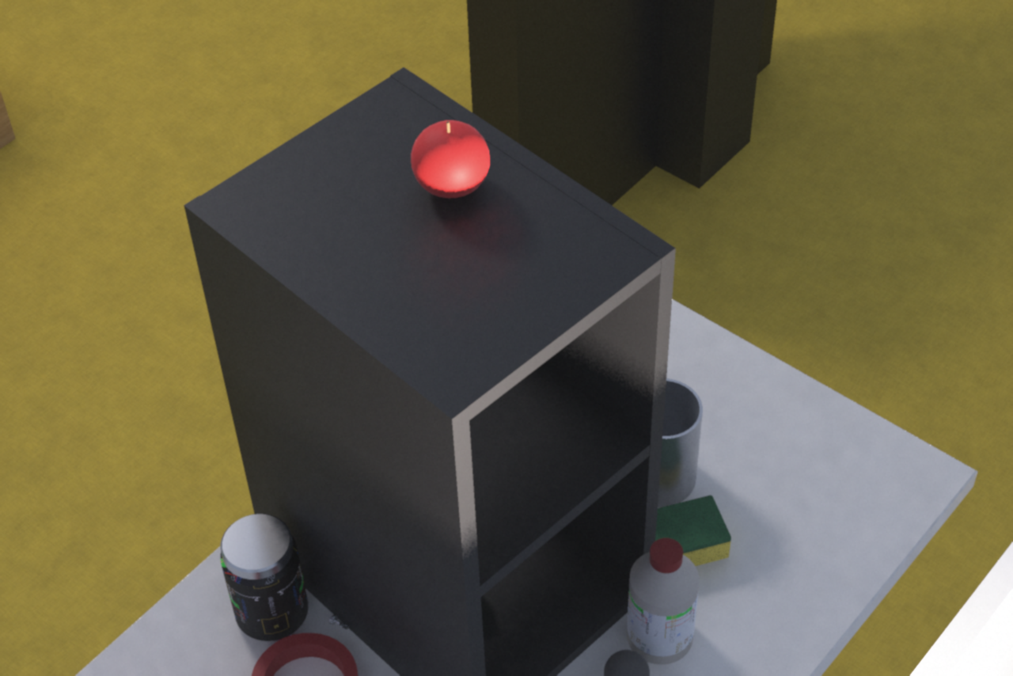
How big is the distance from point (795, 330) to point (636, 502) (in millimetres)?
1306

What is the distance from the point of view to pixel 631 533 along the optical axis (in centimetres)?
162.7

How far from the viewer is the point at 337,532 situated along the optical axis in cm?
154.9

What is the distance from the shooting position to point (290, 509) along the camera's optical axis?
5.284 ft

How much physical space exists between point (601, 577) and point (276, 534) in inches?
12.74

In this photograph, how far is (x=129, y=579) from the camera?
2541 millimetres

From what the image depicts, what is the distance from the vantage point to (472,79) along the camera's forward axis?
104.22 inches

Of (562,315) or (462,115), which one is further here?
(462,115)

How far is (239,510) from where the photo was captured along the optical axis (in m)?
2.62

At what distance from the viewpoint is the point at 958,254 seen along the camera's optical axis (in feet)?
9.63

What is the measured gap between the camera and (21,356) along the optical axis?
2835 mm

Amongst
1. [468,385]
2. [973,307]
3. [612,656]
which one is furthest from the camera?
[973,307]

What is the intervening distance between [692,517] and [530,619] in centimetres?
19.3

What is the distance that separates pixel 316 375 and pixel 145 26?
2196 millimetres

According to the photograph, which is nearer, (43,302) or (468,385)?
(468,385)

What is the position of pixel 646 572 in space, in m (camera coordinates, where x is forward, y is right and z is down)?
(1.575, 0.127, 0.214)

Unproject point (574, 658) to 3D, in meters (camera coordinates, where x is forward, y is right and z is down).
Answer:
(1.651, 0.065, 0.307)
